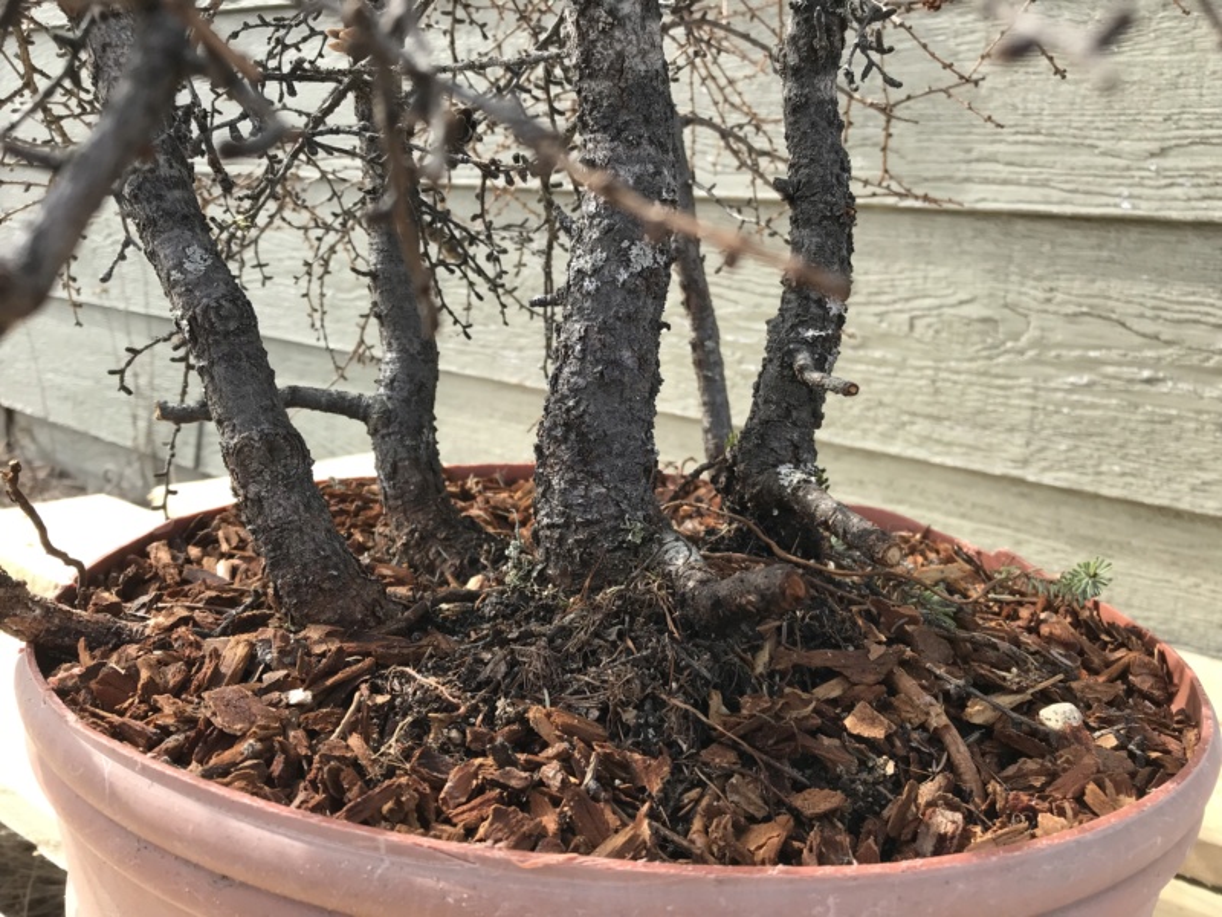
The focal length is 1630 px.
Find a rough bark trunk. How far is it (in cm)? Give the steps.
Position in the image: (240, 384)
Edges: (93, 31), (345, 627)
Span in the image = sqrt((345 - 93)^2 + (627 - 31)^2) = 647 px
Physical span ≈ 25.1 cm
Distance = focal length * physical span / span in the image = 1630 * 25.1 / 647 = 63.2 cm
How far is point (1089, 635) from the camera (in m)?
0.69
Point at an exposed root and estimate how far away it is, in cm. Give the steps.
Position in the image: (805, 511)
Edges: (726, 477), (901, 554)
Span in the image = sqrt((901 - 726)^2 + (554 - 477)^2) = 191 px
Physical span ≈ 7.5 cm
Distance = focal length * physical span / span in the image = 1630 * 7.5 / 191 = 64.0 cm
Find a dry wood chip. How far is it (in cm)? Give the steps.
Position in the image: (842, 662)
Edges: (773, 659), (895, 665)
Span in the image = sqrt((895 - 773)^2 + (665 - 659)^2) = 122 px
Physical span ≈ 4.6 cm
Distance = focal length * physical span / span in the image = 1630 * 4.6 / 122 = 61.5 cm
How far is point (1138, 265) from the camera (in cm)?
90.8
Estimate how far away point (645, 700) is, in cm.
59.2
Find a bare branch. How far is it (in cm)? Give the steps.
Position in the image: (286, 398)
Edges: (156, 411), (368, 399)
Span in the image = sqrt((368 - 156)^2 + (411 - 399)^2) = 212 px
Physical span ≈ 9.3 cm
Distance = focal length * physical span / span in the image = 1630 * 9.3 / 212 = 71.5 cm
